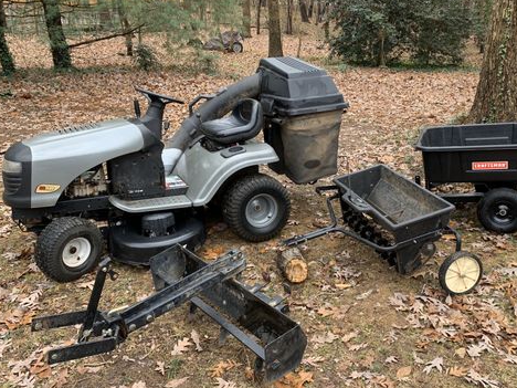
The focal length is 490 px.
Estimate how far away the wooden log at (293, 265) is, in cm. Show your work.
Edges: (291, 246), (291, 283)
Physical size ≈ 30.4 cm
Size in the image = 283 - 246 = 37 px
Depth = focal length * physical size / size in the image = 490 * 30.4 / 37 = 402.6 cm
